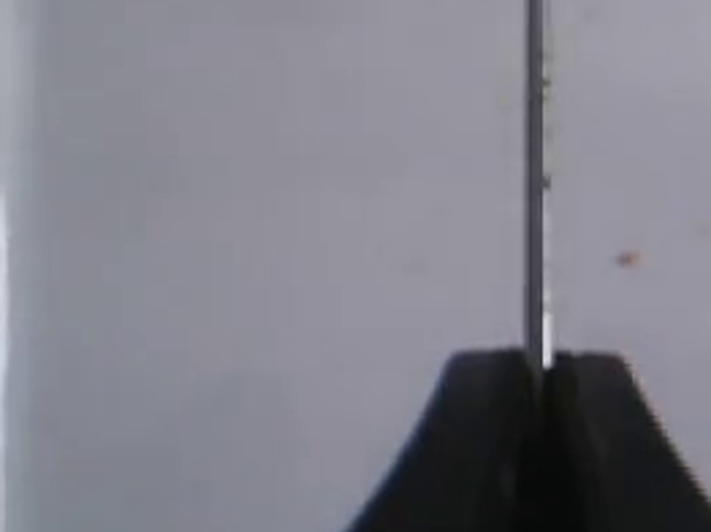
lens-to-spot at (242, 221) distance = 7.4 inches
farther one between the spot at (449, 218) and the spot at (449, 498) = the spot at (449, 218)
depth reading for the spot at (297, 126) = 7.5 inches
nearer the camera, the spot at (459, 365) or the spot at (17, 161) = the spot at (459, 365)
the spot at (47, 422) distance from viewpoint = 7.0 inches
estimated 3D distance, the spot at (449, 218) to the spot at (47, 422) = 2.4 inches
Distance (the spot at (297, 126), the spot at (242, 221)) = 0.6 inches
distance the spot at (17, 161) to the spot at (449, 498) = 4.2 inches
